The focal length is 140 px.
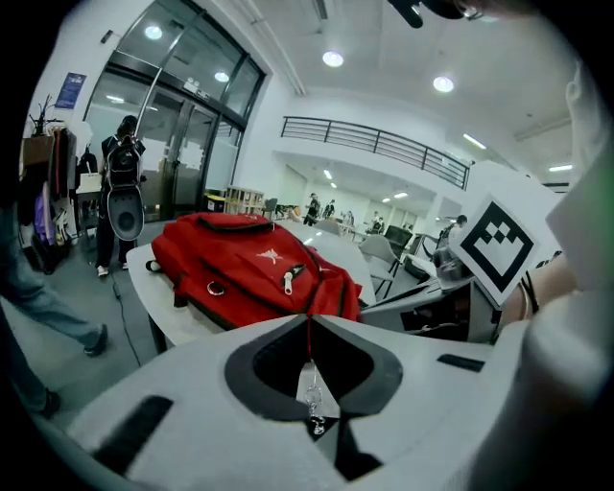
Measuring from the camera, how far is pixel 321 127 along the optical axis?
3.565 meters

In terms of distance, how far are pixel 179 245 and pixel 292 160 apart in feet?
16.477

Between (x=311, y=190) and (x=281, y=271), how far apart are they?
524.2cm

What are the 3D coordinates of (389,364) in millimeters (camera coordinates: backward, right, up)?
(-46, 34, -51)

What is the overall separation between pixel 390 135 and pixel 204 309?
5023mm

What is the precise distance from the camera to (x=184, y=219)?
0.760ft

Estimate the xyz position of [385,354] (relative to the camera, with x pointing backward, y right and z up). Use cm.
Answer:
(-5.4, 3.6, -5.1)

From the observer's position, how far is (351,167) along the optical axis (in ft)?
12.511

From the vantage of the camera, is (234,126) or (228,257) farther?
(234,126)

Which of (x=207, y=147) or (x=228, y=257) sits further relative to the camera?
(x=207, y=147)

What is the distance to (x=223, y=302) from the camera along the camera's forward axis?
21.0 centimetres

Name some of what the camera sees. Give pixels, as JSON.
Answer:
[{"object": "thin red thread", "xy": [309, 338]}]

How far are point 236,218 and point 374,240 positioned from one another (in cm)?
169.3

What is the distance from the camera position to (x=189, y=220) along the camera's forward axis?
8.96 inches

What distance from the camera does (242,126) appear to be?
277.1cm

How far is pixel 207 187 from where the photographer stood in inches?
110.79

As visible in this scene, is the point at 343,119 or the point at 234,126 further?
the point at 343,119

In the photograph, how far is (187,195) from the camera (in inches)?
93.75
